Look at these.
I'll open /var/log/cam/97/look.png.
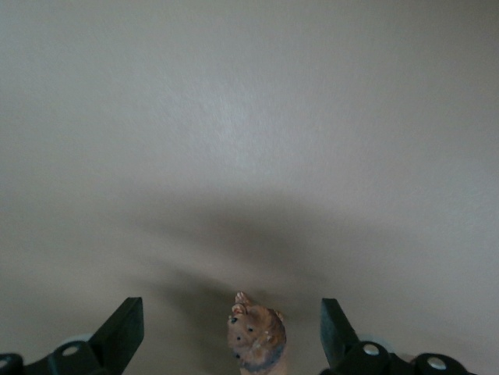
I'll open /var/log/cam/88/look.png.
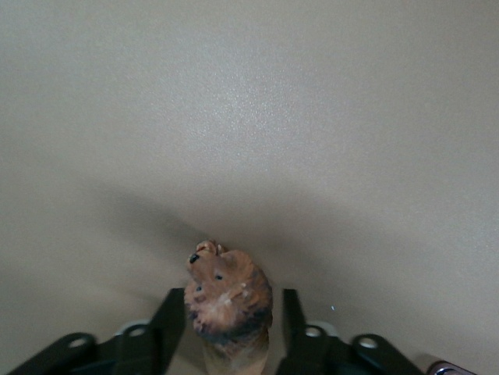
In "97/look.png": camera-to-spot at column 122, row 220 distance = 22.6 cm.
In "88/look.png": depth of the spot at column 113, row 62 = 16.5 cm.
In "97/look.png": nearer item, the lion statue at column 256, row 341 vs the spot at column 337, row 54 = The lion statue at column 256, row 341.
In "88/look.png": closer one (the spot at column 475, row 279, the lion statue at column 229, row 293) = The lion statue at column 229, row 293.
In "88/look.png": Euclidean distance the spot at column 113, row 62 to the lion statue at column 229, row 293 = 13.8 cm.
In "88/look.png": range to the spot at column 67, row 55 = 16.5 cm.
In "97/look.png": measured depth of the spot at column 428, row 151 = 22.2 cm.
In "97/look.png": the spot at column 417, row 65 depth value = 21.7 cm.
